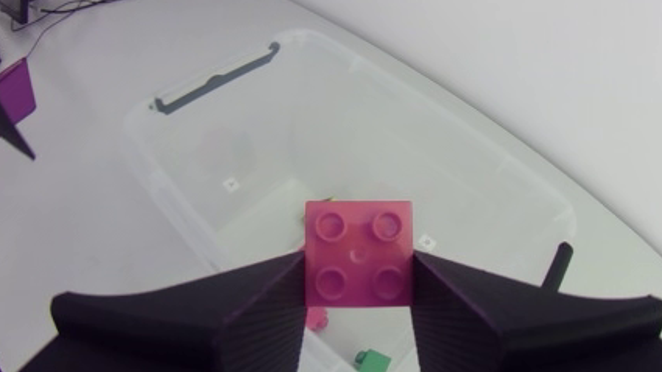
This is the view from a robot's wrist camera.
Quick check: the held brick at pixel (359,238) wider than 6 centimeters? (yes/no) no
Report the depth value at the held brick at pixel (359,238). roughly 0.097 meters
